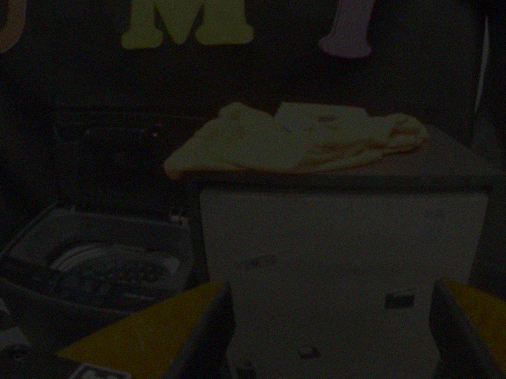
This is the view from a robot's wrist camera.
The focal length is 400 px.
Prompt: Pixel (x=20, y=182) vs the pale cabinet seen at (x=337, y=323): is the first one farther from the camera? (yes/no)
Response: Yes

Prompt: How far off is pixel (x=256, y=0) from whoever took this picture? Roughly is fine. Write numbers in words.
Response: Ninety-four centimetres

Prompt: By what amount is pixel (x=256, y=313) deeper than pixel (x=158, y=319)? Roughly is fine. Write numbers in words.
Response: Forty-two centimetres

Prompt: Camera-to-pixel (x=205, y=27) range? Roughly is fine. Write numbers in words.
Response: Ninety-six centimetres

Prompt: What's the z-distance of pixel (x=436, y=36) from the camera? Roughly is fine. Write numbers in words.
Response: Ninety-four centimetres

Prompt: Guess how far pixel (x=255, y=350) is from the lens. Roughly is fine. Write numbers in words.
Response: Fifty-nine centimetres

